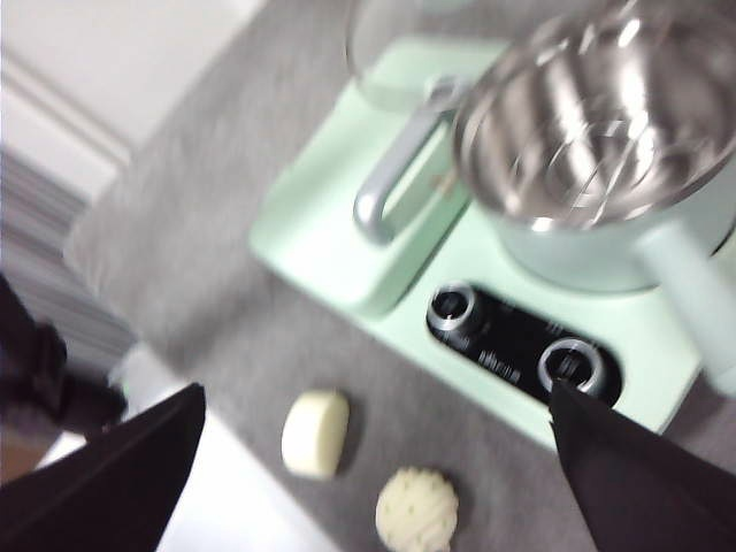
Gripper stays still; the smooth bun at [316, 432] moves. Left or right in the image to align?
right
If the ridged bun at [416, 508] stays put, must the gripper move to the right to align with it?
yep
